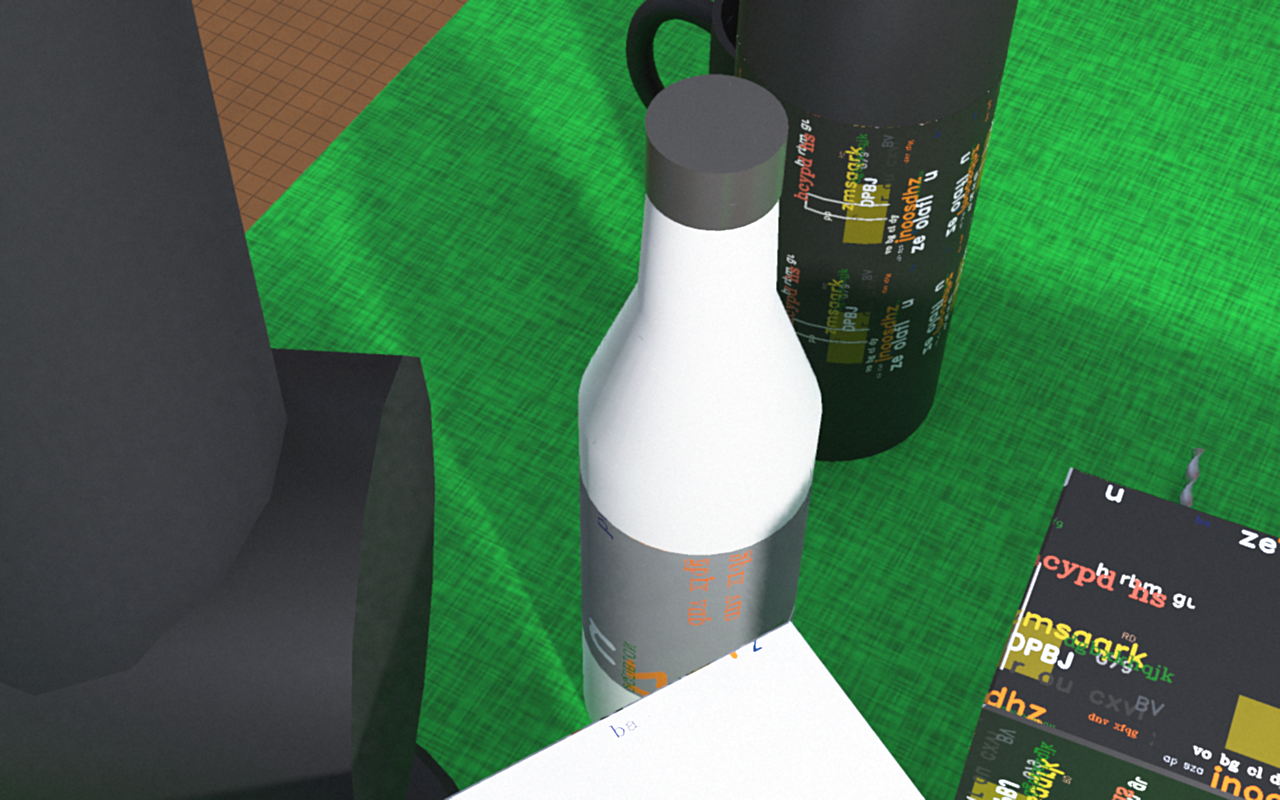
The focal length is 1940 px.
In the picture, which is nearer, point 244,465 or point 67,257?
point 67,257

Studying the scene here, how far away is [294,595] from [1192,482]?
38.1cm

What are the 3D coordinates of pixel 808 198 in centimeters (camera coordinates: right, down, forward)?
(4.8, -5.7, 54.9)

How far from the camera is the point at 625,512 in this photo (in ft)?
1.554

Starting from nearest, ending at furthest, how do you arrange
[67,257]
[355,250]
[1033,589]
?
[67,257], [1033,589], [355,250]

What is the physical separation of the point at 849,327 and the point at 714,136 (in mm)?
193

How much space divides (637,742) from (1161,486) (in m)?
0.353

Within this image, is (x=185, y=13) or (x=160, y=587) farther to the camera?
(x=160, y=587)

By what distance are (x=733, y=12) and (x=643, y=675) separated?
0.246 m

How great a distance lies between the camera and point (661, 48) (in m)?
0.766

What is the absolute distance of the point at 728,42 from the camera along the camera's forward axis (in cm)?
62.8

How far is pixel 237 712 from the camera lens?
33.6 centimetres

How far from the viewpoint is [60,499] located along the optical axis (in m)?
0.293

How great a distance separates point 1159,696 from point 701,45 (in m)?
0.454

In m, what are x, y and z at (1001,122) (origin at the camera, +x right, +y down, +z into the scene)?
(0.138, -0.106, 0.742)

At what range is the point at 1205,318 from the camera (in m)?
0.681

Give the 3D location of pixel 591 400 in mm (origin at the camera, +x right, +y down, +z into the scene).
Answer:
(-12, 0, 468)

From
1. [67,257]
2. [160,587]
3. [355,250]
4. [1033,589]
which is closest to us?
[67,257]

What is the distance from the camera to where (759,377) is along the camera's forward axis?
0.446 m

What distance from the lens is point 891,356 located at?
0.601m

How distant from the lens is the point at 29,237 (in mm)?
252

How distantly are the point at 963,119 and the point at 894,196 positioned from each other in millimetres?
29

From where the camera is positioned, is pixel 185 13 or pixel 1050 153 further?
pixel 1050 153
